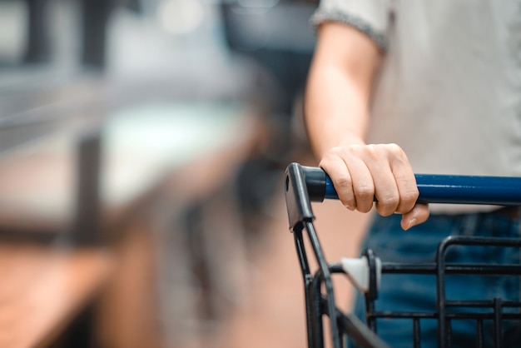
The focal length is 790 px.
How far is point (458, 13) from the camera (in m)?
1.01
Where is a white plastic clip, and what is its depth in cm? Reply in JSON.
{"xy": [360, 272], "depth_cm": 73.7}
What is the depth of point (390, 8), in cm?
105.9
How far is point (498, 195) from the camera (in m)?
0.80
